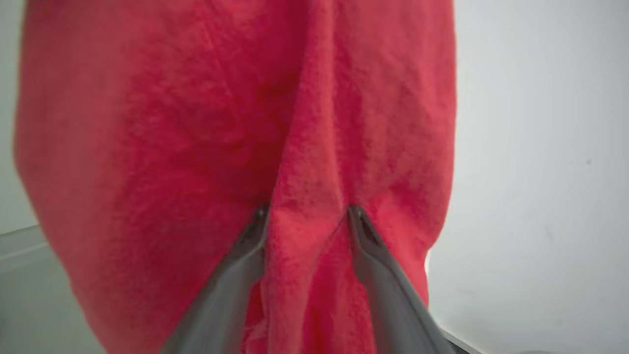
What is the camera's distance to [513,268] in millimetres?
539

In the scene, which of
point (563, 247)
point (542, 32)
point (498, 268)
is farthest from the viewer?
point (498, 268)

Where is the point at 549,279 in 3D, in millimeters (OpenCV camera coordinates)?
(521, 186, 503)

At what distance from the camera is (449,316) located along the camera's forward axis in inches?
25.65

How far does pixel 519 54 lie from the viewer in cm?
44.8

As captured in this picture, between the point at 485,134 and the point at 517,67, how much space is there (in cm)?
13.9

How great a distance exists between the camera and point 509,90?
1.546ft

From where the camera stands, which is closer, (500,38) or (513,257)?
(500,38)

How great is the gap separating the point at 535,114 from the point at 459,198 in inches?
8.74

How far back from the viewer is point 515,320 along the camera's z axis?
0.56m

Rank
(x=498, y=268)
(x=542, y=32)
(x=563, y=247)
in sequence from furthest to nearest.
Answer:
(x=498, y=268) → (x=563, y=247) → (x=542, y=32)

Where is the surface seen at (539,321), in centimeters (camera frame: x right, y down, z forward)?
(53.1, 29.7, 53.0)

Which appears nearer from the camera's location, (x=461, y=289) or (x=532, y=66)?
(x=532, y=66)

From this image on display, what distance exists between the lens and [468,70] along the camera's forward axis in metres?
0.50

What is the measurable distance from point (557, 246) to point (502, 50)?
16.67 inches

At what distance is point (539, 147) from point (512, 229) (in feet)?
0.60

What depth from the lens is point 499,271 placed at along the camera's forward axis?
1.828 ft

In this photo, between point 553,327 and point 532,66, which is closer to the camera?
point 532,66

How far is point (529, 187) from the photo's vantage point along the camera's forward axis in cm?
48.9

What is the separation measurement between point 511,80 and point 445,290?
0.52m

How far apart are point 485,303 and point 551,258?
185 mm

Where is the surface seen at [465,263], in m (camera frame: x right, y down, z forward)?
(0.382, 0.172, 0.596)

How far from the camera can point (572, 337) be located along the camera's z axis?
499mm
